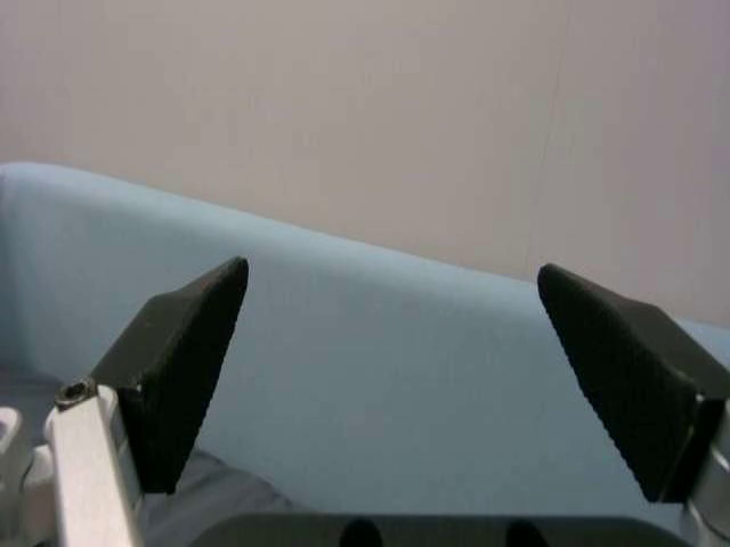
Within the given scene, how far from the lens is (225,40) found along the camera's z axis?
79.2cm

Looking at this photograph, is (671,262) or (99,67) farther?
(99,67)

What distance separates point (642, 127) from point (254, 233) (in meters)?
0.69

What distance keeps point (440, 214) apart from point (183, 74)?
0.62 m

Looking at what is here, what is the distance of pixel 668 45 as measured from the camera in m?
0.60

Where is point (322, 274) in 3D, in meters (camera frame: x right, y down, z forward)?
(-0.071, -0.002, 0.661)

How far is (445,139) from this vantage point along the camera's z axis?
2.319 feet

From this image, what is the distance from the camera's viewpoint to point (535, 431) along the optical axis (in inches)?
23.28

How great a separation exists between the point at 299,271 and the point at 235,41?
1.371 ft

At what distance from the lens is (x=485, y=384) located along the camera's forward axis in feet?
1.98

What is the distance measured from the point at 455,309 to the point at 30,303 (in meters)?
0.96

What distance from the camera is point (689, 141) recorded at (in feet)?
1.99

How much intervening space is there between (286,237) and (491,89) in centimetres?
42.6

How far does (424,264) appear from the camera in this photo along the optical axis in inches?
25.49

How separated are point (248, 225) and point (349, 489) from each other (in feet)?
1.37

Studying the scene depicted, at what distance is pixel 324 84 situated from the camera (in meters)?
0.75

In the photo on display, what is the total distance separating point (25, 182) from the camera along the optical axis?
0.84 m

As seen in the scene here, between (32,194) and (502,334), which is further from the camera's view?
(32,194)

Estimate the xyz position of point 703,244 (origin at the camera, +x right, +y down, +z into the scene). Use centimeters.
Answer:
(57.6, -4.0, 62.2)

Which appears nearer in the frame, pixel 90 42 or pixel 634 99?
pixel 634 99

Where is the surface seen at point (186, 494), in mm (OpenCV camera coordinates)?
(-294, 273, 616)
